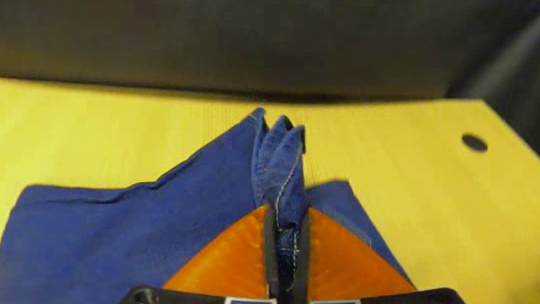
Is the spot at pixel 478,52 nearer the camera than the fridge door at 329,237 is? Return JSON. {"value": null}
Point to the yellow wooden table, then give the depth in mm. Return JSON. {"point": [437, 197], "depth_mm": 382}
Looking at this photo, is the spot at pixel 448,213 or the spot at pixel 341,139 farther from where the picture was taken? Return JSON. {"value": "spot at pixel 341,139"}
